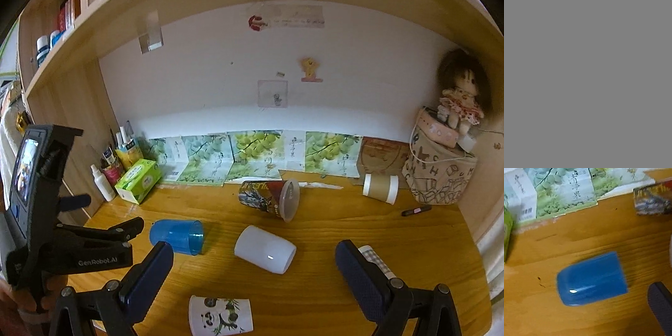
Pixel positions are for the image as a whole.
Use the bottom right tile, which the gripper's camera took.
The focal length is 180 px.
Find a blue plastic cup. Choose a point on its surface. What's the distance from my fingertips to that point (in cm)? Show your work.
Where the fingertips would meet: pixel (570, 278), depth: about 13.1 cm
Blue plastic cup: pixel (592, 282), depth: about 24.5 cm
Forward = object depth - fingertip depth = 24.5 - 13.1 = 11.4 cm
Right of the fingertips: about 3.0 cm
Down from the fingertips: about 3.7 cm
Total distance = sqrt(forward^2 + right^2 + down^2) = sqrt(11.4^2 + 3.0^2 + 3.7^2) = 12.4 cm
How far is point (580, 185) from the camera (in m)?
0.453
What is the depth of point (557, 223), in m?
0.403
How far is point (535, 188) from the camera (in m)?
0.479
